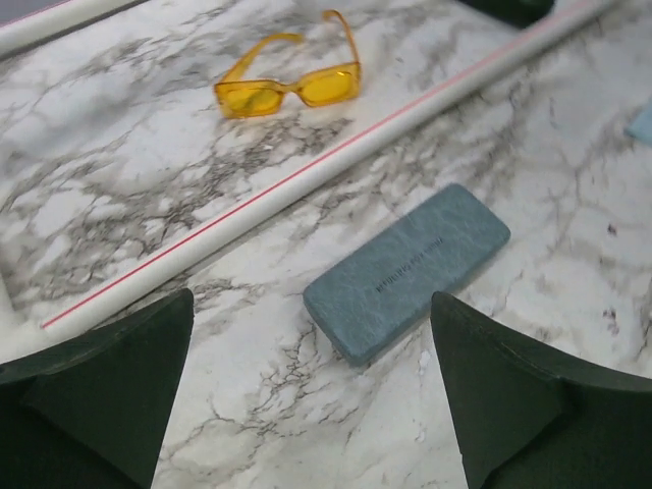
(1) What's the z-distance of the yellow-orange sunglasses located at 291,86 from the camera? Tell me briefly.
Solution: The camera is 389 millimetres from the yellow-orange sunglasses located at 291,86.
(2) distance from the white pipe rail located at 307,177 to the yellow-orange sunglasses located at 291,86? Tell me briefly.
Solution: About 107 millimetres apart.
(3) does the camera sit more than 200 millimetres from the white pipe rail located at 307,177
Solution: yep
(4) Camera distance of the grey-blue case located at 408,267? Tell me briefly.
Solution: It's 296 millimetres away.
(5) What's the 3D distance the grey-blue case located at 408,267 to the point at 161,203? Tell me briefly.
Solution: I get 233 millimetres.
(6) the point at 161,203 further from lens than the point at 173,314
Solution: yep
(7) At what distance from the camera does the point at 93,222 appear? Tell me briefly.
Solution: Somewhere near 361 millimetres.
(8) Could you estimate how far the point at 166,180 is from the camera? Tell me briefly.
Solution: Its depth is about 380 millimetres.
